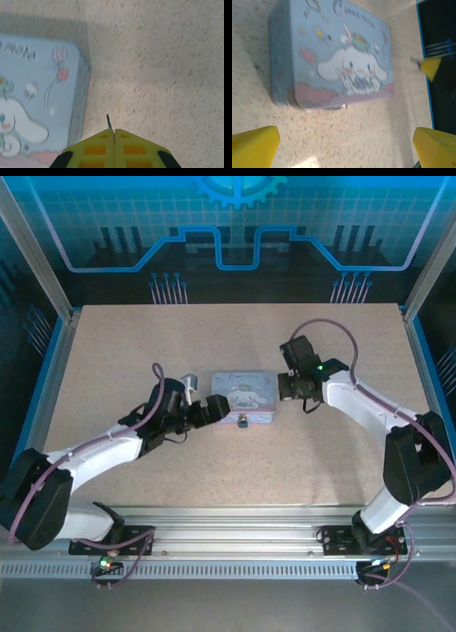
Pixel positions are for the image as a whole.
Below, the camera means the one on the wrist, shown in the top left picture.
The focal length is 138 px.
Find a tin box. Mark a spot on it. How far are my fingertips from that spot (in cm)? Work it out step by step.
Where the fingertips would meet: pixel (114, 136), depth ≈ 9.3 cm
Tin box: pixel (35, 98), depth ≈ 13.1 cm
Forward = object depth - fingertip depth = 13.1 - 9.3 = 3.8 cm
Right of the fingertips ≈ -7.6 cm
Down from the fingertips ≈ -2.2 cm
Total distance = sqrt(forward^2 + right^2 + down^2) = sqrt(3.8^2 + (-7.6)^2 + (-2.2)^2) = 8.8 cm
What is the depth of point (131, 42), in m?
0.211
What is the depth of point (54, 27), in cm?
21.5
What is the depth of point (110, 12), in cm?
21.5
